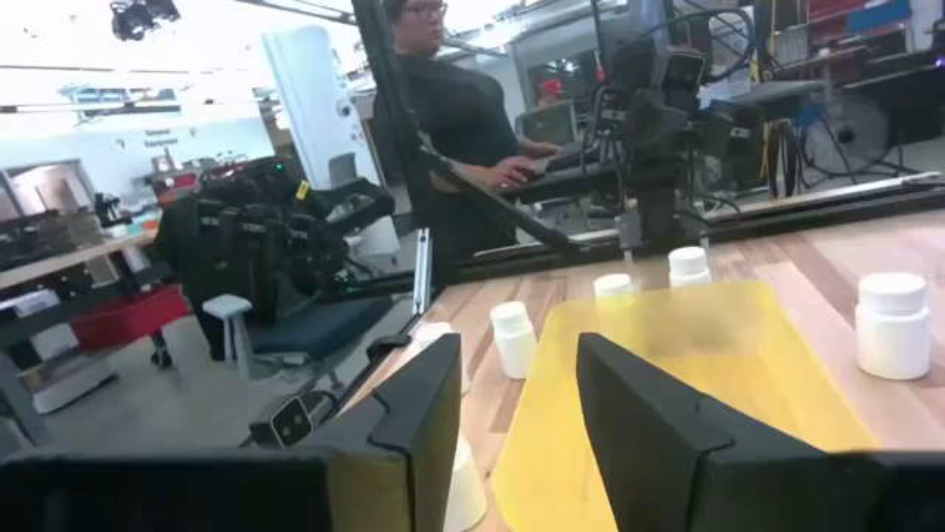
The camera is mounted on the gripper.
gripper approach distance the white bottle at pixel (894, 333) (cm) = 20.3
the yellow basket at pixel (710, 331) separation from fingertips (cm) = 38.9
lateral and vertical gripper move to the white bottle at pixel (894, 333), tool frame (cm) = right: 28.3, down: 10.4
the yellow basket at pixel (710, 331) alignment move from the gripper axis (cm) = right: 20.4, down: 15.1
